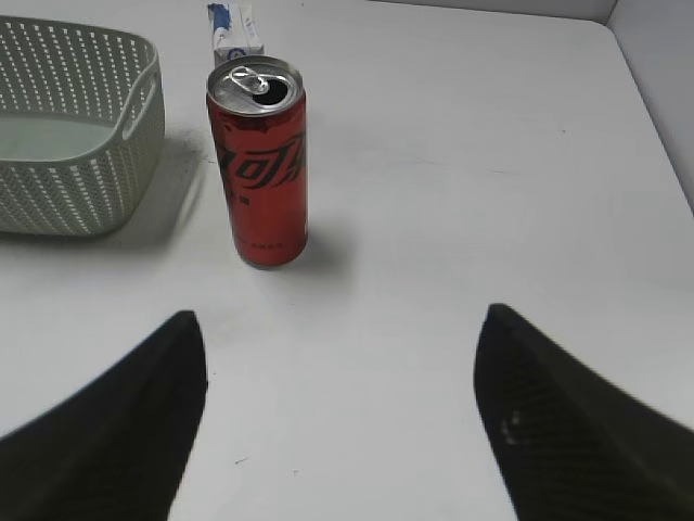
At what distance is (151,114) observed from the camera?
1.195 ft

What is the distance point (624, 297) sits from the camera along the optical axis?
14.47 inches

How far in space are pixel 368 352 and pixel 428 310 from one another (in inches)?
2.04

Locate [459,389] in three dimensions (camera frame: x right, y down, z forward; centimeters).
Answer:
(6.6, 8.9, 32.1)

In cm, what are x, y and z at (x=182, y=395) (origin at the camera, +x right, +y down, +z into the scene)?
(-3.2, 3.0, 10.4)

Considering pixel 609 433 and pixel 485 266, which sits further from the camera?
pixel 485 266

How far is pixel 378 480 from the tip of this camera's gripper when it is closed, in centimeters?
19.5

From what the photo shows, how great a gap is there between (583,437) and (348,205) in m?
0.35

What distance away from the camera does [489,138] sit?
47.2 centimetres

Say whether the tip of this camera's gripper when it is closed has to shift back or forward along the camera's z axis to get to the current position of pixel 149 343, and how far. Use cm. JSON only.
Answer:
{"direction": "back", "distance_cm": 2.1}

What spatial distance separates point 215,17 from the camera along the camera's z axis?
15.16 inches

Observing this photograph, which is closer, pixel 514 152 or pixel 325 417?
pixel 325 417

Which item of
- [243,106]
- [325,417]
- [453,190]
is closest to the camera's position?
[243,106]

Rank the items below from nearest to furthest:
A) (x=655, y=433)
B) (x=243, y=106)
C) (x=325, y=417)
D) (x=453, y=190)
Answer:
(x=655, y=433) → (x=243, y=106) → (x=325, y=417) → (x=453, y=190)

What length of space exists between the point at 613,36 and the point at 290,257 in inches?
18.23

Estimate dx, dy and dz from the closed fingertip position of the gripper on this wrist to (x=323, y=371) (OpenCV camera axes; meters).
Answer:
(-0.015, 0.055, 0.205)

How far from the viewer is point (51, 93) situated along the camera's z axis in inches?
17.33

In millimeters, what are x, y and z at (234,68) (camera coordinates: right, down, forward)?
(-62, -92, 287)

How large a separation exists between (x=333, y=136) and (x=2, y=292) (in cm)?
27.4

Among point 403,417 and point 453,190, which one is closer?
point 403,417

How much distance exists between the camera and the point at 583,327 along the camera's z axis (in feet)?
1.15

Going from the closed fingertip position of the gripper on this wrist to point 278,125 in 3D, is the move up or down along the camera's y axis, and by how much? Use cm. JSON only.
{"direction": "up", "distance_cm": 8.6}

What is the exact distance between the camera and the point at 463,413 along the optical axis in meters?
0.31

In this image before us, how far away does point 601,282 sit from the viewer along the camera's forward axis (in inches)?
14.76

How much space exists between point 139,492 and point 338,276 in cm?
28.9

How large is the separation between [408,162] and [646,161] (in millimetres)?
205

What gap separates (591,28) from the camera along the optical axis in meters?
0.60
